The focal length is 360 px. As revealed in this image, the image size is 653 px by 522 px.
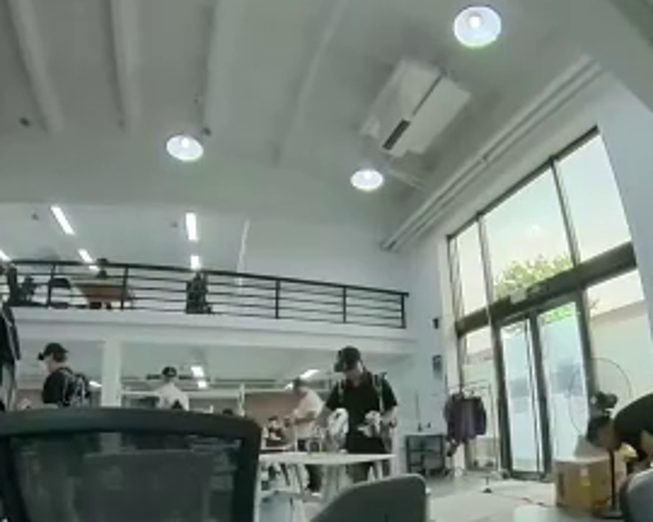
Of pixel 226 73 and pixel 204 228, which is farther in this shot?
pixel 204 228

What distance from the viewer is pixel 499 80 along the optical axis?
4396 millimetres

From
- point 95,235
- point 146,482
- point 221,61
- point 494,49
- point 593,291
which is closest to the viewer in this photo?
point 146,482

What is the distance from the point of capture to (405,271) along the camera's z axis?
659.3cm

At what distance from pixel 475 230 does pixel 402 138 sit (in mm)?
1847

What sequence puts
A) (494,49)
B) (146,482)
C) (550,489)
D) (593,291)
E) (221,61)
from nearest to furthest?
(146,482) → (550,489) → (593,291) → (494,49) → (221,61)

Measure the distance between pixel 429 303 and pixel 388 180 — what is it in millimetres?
2172

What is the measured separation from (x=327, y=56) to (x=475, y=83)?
1.840 meters

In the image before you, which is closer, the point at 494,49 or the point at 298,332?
the point at 494,49

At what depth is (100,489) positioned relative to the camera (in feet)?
1.612

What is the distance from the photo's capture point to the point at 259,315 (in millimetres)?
5476

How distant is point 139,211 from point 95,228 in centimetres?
68.0

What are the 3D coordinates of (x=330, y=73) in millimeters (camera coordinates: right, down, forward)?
(-13, -2373, 4683)

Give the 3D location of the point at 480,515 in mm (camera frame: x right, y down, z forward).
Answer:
(1291, 2171, 2425)

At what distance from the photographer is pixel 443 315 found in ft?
17.946

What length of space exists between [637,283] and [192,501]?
425.5 centimetres

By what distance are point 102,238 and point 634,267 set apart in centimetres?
682.7

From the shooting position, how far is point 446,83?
4.278 metres

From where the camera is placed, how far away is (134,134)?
5.371 meters

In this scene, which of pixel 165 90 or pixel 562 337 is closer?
pixel 562 337

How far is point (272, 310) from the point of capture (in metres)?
5.619

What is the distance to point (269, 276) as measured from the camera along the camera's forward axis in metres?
5.829

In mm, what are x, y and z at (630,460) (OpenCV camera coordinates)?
(2669, 1622, 2171)
